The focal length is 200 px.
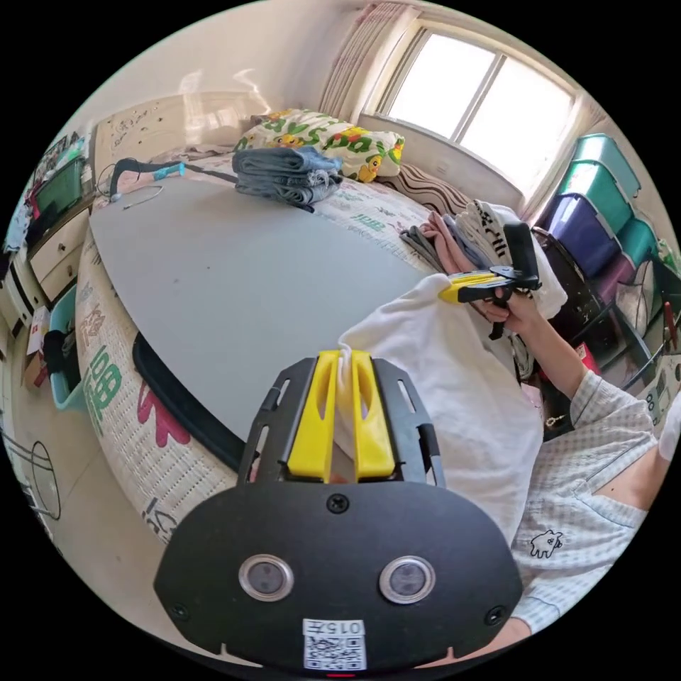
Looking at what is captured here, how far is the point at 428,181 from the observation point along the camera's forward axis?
3.729ft

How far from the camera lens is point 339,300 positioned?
321 mm

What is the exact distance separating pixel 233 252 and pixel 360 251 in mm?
280

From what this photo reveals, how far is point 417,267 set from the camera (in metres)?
0.500

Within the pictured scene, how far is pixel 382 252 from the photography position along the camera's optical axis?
0.472 metres

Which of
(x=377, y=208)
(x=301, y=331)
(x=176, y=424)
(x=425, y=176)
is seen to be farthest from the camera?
(x=425, y=176)

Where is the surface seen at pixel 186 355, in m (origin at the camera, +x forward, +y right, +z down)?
(0.199, -0.189, 0.010)

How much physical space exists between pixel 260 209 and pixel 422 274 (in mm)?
478

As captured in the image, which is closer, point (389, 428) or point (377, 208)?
point (389, 428)

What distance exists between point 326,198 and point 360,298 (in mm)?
567

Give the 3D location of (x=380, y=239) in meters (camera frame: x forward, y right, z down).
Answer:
(0.535, 0.115, -0.319)

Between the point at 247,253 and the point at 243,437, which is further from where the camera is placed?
the point at 247,253

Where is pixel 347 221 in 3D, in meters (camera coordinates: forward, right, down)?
(0.552, 0.016, -0.391)

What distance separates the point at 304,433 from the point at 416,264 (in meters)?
0.562

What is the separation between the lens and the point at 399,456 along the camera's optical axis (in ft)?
0.207

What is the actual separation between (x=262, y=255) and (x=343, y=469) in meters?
0.368

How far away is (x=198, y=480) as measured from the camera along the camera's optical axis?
0.463 ft

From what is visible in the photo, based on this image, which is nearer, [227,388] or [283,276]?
[227,388]

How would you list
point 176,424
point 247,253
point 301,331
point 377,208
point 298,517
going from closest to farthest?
point 298,517 → point 176,424 → point 301,331 → point 247,253 → point 377,208

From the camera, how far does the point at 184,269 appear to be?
268 millimetres

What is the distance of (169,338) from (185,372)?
62 millimetres

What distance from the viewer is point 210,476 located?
0.486ft

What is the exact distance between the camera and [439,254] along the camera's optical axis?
1.764 feet
